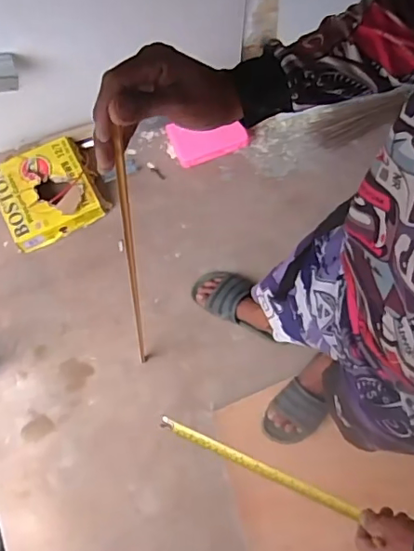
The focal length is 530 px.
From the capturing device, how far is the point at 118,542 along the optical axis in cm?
132.6

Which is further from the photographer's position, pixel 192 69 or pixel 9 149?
pixel 9 149

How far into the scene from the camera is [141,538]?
52.17 inches

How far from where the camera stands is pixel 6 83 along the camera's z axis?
4.009ft

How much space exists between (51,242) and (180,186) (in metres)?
0.40

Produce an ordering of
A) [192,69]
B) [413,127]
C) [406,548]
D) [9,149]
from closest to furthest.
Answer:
[413,127], [192,69], [406,548], [9,149]

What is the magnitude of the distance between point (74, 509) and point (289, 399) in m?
0.59

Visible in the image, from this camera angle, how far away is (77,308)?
4.788 feet

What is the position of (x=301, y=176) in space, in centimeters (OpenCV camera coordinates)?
(29.2, -30.7, 160.1)

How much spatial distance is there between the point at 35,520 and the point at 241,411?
55.8 centimetres

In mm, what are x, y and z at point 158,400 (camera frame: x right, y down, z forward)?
(-123, 320, 1389)

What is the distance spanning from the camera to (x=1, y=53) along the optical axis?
3.998 ft

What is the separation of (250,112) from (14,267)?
115.9 cm

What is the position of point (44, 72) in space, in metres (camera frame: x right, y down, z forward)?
(-0.411, -0.514, 1.322)

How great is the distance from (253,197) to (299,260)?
837mm

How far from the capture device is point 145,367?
55.40 inches

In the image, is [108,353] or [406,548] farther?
[108,353]

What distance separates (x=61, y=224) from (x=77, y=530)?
0.77 metres

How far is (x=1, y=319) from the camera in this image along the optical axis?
4.759ft

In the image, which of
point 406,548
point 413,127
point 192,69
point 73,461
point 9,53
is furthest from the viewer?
point 73,461

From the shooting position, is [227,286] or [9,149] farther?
[9,149]

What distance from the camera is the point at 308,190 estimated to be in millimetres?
1580

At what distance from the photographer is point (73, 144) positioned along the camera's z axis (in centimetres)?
152.4
